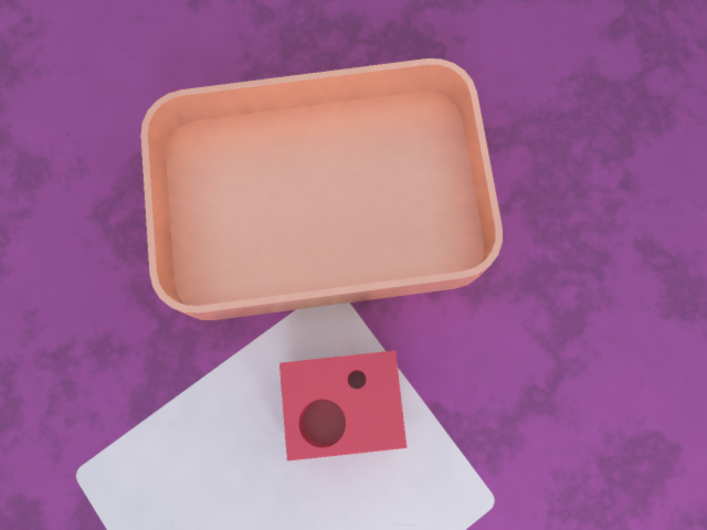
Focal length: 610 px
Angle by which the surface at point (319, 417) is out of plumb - 90°
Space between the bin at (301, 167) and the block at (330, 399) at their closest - 4.8 centimetres
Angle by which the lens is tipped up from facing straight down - 12°
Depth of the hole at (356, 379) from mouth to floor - 2.8 centimetres
